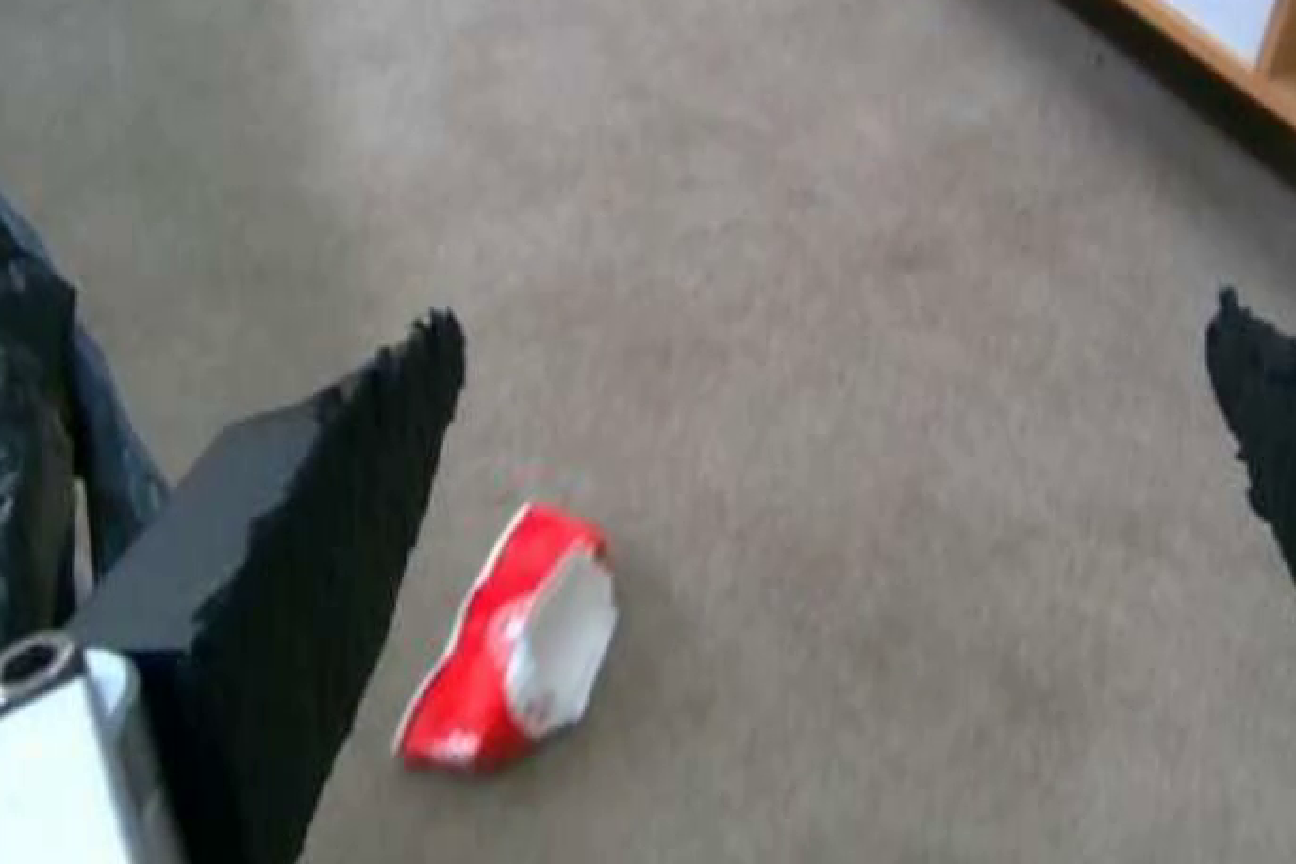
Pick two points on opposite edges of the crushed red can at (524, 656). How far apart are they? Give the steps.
Actual size ≈ 10.4 cm
Endpoints: (454, 620), (591, 692)
Size in the image = sqrt((591 - 454)^2 + (692 - 620)^2) = 155 px
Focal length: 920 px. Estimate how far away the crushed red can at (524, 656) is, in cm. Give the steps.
Depth = focal length * actual size / size in the image = 920 * 10.4 / 155 = 61.7 cm
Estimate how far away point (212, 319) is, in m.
0.82
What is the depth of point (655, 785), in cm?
58.5
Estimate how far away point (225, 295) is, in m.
0.84
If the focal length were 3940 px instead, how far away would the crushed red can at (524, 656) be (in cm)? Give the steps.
Depth = focal length * actual size / size in the image = 3940 * 10.4 / 155 = 264.4 cm
